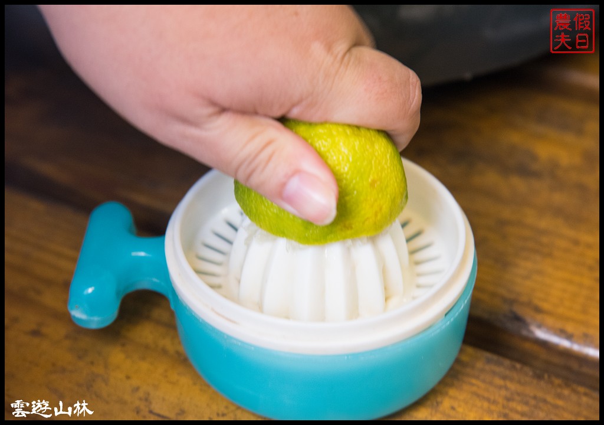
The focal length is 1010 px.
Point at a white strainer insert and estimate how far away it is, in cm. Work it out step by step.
Pixel: (317, 270)
Edge pixels: (191, 264), (442, 273)
Apparent span = √((442 − 191)² + (273 − 264)²) = 251 px
Actual span ≈ 9.4 cm
Distance = focal length × actual span / apparent span = 1010 × 9.4 / 251 = 37.8 cm
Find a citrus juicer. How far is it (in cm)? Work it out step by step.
Pixel: (295, 301)
Edge pixels: (74, 274), (467, 319)
Apparent span = √((467 − 74)² + (319 − 274)²) = 396 px
Actual span ≈ 14.5 cm
Distance = focal length × actual span / apparent span = 1010 × 14.5 / 396 = 37.0 cm
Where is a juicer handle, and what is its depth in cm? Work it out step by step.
Pixel: (115, 267)
Edge pixels: (87, 326), (131, 215)
Apparent span = √((131 − 87)² + (326 − 215)²) = 119 px
Actual span ≈ 4.6 cm
Distance = focal length × actual span / apparent span = 1010 × 4.6 / 119 = 39.0 cm
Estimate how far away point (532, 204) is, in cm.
46.4
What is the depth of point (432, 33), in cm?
46.1
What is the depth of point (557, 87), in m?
0.54
